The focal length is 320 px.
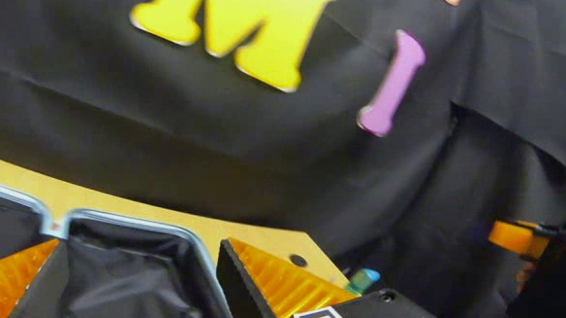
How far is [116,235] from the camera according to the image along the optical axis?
0.38m

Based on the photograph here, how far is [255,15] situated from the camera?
488 millimetres

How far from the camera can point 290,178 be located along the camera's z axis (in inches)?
28.04

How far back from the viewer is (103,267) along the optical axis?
1.091 ft

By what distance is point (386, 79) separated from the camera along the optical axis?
2.418 ft

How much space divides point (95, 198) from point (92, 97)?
0.690ft

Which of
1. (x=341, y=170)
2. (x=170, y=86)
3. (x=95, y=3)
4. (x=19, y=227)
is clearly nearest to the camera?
(x=19, y=227)

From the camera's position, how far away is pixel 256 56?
0.52 meters

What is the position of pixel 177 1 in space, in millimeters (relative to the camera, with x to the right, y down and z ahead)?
(-148, -282, 407)

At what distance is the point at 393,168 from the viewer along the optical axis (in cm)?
90.8

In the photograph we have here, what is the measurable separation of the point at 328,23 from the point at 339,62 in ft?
0.32

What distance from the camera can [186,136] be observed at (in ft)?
1.73

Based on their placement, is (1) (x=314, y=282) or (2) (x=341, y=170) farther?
(2) (x=341, y=170)

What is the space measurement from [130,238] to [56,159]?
0.710ft

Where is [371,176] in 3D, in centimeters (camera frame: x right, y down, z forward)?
(26.2, 6.2, 87.3)

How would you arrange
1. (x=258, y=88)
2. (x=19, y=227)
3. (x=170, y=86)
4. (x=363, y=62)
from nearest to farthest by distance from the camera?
(x=19, y=227) < (x=170, y=86) < (x=258, y=88) < (x=363, y=62)

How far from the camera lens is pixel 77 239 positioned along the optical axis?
338 mm

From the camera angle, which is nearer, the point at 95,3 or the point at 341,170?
the point at 95,3

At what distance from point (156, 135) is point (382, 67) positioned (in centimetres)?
56.3

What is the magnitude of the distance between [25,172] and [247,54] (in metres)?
0.46

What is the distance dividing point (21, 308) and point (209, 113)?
493 mm

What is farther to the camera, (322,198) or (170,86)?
(322,198)

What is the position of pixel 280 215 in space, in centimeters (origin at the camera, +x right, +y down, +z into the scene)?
(0.1, 15.8, 76.8)
